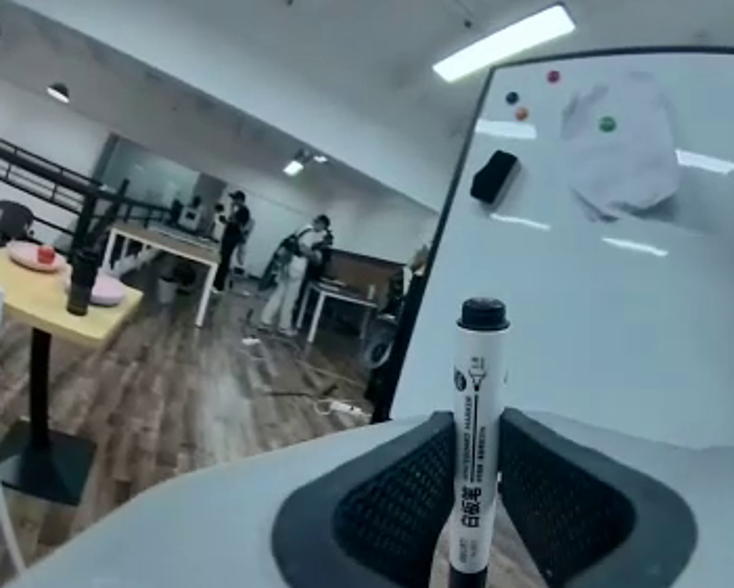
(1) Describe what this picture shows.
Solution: A gripper holds an upright pen with a black cap in front of a whiteboard, with tables and people in a wood-floored room behind.
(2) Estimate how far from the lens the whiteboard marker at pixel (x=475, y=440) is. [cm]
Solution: 10 cm
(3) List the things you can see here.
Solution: A black-capped pen, gripper fingers, a whiteboard with round magnets and a black eraser, tables, pink plates, a dark bottle, people and ceiling lights.
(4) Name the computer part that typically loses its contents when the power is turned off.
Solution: RAM
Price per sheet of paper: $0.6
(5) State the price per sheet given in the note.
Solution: $0.6 per sheet
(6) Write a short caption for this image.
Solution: A gripper holds a pen beside a whiteboard in a busy workspace.
